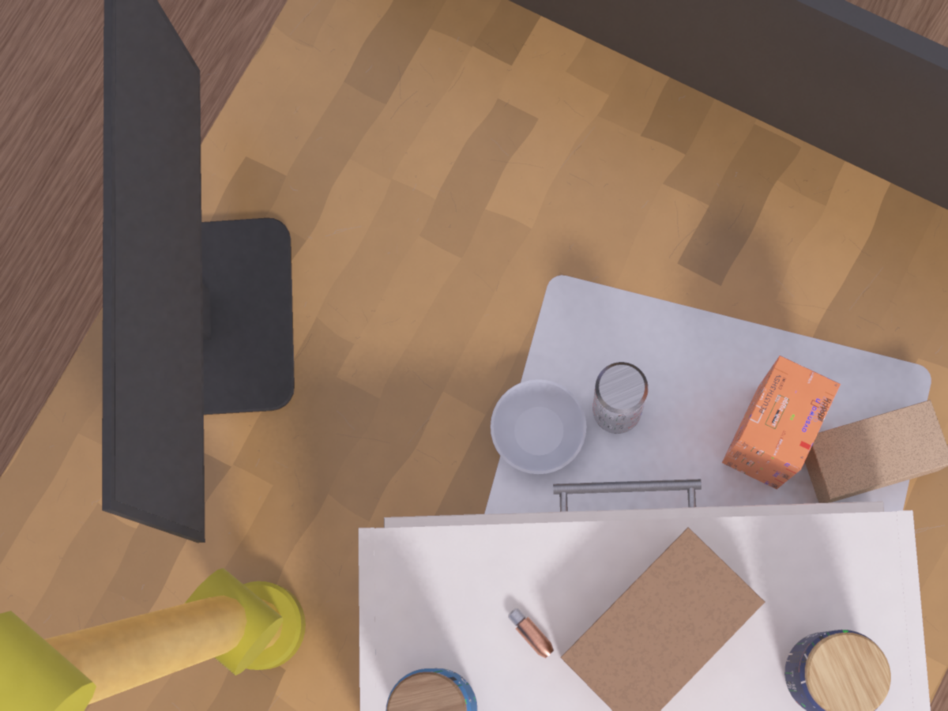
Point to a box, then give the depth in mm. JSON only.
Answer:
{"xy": [876, 453], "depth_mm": 1496}

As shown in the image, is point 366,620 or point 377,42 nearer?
point 366,620

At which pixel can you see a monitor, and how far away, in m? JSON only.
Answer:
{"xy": [170, 287], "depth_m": 1.417}

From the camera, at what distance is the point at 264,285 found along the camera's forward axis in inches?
64.22

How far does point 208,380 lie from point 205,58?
1248mm

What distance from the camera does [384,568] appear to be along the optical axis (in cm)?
140.0

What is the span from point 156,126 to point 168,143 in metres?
0.043

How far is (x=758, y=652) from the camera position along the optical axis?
136.2 centimetres

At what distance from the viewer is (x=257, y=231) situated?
1.645 meters

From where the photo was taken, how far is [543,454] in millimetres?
1579

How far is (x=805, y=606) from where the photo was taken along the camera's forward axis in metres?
1.369

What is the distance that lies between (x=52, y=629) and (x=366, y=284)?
0.503 m

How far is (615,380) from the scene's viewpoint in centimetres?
145.9

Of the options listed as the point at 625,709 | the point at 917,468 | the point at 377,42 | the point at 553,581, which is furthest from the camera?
the point at 377,42

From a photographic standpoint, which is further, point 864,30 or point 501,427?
point 501,427

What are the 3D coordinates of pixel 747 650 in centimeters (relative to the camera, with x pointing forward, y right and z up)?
(136.3, 25.5, -27.4)

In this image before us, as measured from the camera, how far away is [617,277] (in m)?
1.619

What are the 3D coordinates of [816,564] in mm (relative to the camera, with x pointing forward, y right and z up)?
(1376, 321, -196)

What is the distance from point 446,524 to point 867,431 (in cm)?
44.5
